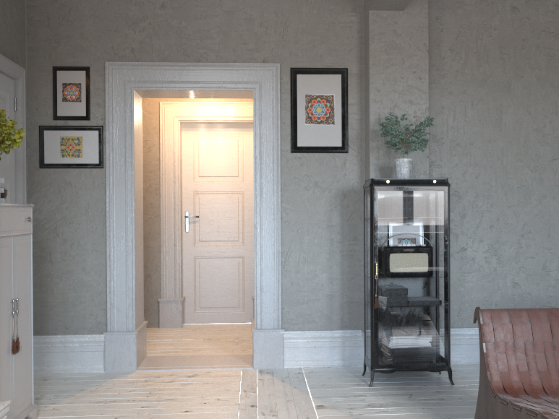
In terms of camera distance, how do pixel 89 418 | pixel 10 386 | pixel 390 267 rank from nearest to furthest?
pixel 10 386 → pixel 89 418 → pixel 390 267

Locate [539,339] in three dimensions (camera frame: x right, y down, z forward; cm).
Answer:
(138, 69, 336)

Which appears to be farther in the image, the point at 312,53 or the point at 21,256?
the point at 312,53

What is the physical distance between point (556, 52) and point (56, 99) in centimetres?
400

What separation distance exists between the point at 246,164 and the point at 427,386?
3.41 metres

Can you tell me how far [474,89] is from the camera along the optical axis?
5141 mm

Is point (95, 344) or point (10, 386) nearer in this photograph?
point (10, 386)

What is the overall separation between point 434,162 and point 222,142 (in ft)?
8.82

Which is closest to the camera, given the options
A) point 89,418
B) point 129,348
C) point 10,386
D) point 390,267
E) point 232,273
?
point 10,386

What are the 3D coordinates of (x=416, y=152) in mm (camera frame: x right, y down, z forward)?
(1054, -437, 4916)

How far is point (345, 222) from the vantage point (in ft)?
16.7

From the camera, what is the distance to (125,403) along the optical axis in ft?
13.6

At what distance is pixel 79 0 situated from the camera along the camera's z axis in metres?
5.01

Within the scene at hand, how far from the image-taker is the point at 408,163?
15.0ft

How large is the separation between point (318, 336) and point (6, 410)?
8.11ft

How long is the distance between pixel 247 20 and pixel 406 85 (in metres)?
1.35

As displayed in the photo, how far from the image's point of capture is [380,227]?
448cm

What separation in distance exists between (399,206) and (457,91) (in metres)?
1.28

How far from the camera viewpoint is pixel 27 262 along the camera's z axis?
380 cm

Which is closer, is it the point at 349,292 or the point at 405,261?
the point at 405,261

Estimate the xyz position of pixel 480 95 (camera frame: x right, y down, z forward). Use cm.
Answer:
(162, -92, 514)

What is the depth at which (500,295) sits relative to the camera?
16.9 feet

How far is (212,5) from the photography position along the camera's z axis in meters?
5.05
